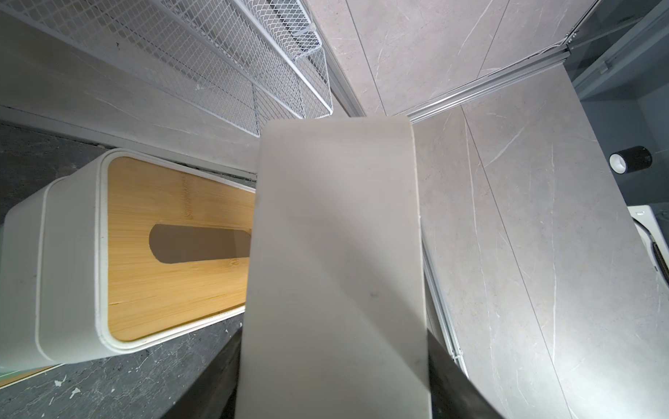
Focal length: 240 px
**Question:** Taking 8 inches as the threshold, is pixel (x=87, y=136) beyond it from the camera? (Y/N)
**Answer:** Y

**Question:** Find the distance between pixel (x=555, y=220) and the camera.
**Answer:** ~24 inches

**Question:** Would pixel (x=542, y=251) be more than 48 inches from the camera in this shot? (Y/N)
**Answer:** N

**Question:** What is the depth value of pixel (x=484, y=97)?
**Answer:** ~27 inches

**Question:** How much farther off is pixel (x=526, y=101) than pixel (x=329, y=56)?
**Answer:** ~9 inches

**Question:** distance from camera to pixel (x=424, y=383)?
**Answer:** ~3 inches

